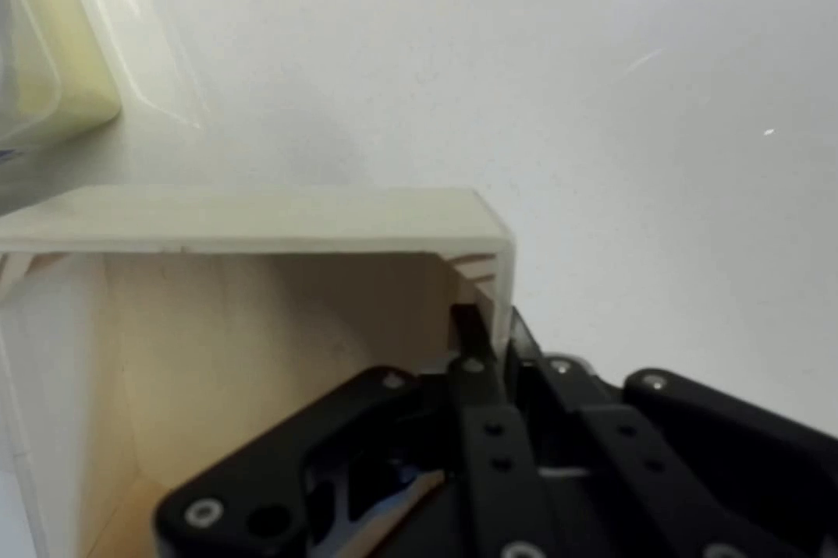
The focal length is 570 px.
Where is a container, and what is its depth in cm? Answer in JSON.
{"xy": [188, 305], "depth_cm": 21.2}
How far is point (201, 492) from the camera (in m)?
0.089
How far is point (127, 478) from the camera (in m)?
0.219
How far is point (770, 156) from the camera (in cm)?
21.9
